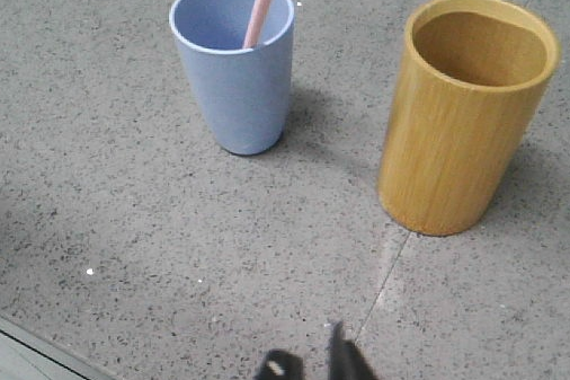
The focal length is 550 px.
End to end, the bamboo holder spans about 14.7 cm.
Measured from the camera, the bamboo holder is 34.3 cm away.
In reality, the bamboo holder is 7.8 cm wide.
